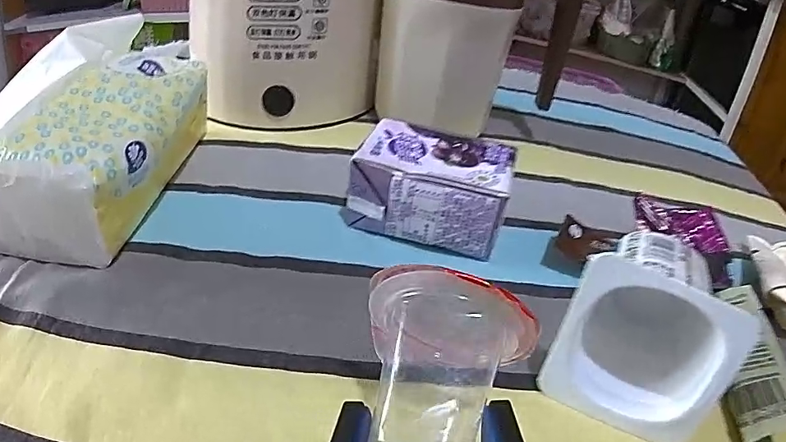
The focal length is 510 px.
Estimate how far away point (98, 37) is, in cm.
21.1
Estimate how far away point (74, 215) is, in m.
0.17
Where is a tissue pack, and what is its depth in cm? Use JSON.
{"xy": [72, 170], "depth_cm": 16.2}
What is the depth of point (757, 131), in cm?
106.8
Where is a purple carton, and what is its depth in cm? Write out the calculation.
Position in the image: (419, 186)
Endpoints: (350, 169), (505, 204)
Apparent size = √((505 − 350)² + (204 − 169)²) = 159 px
Real size ≈ 7.0 cm
Depth = focal length × real size / apparent size = 510 × 7.0 / 159 = 22.5 cm
